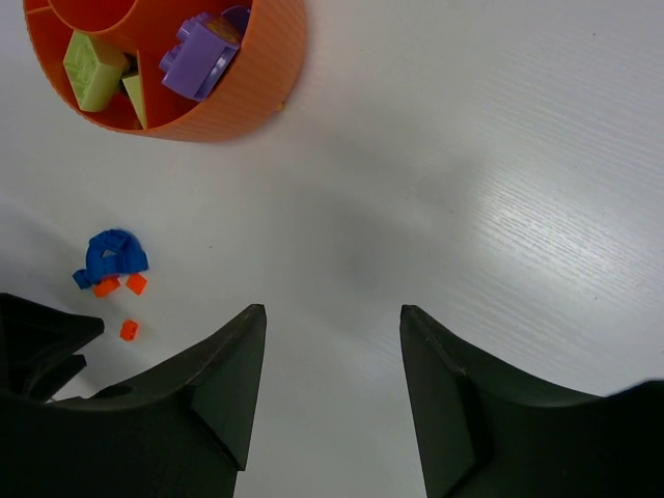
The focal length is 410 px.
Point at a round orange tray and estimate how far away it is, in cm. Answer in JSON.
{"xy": [256, 83], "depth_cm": 22.7}
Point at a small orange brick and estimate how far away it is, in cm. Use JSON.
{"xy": [107, 285], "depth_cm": 35.9}
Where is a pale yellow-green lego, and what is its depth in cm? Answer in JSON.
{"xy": [95, 66], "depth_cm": 21.9}
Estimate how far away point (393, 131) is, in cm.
27.6
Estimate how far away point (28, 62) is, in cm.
35.0
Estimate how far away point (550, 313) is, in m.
0.267
